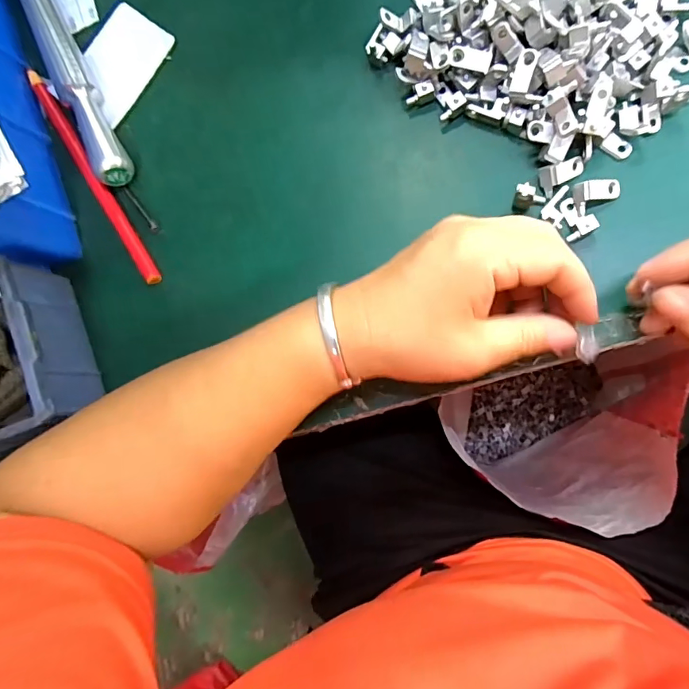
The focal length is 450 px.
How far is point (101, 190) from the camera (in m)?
0.281
